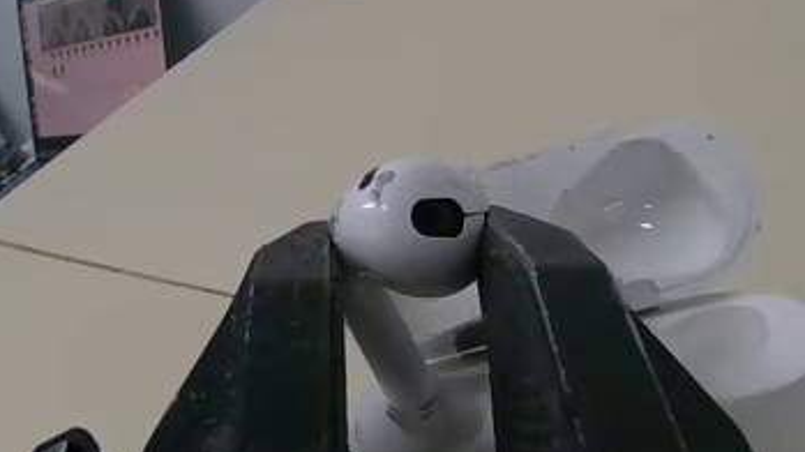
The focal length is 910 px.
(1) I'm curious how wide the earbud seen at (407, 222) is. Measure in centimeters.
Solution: 1.5 centimeters wide.
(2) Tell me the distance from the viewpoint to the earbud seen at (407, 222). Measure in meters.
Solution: I'd estimate 0.093 meters.
